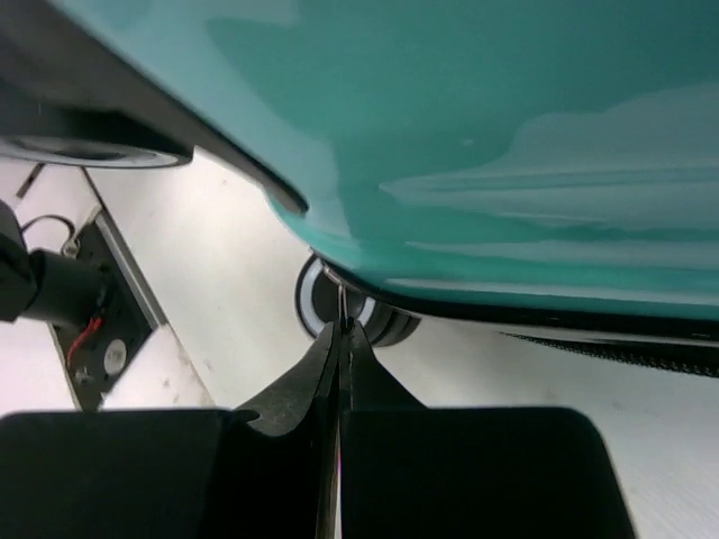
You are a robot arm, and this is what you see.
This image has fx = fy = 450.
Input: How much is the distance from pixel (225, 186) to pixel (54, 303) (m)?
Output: 0.180 meters
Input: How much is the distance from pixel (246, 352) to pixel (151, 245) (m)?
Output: 0.172 meters
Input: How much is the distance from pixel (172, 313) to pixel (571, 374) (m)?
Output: 0.299 meters
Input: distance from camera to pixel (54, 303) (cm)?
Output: 37.9 centimeters
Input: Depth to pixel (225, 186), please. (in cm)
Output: 37.4 centimeters
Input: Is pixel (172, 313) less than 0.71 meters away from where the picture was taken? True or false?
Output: True
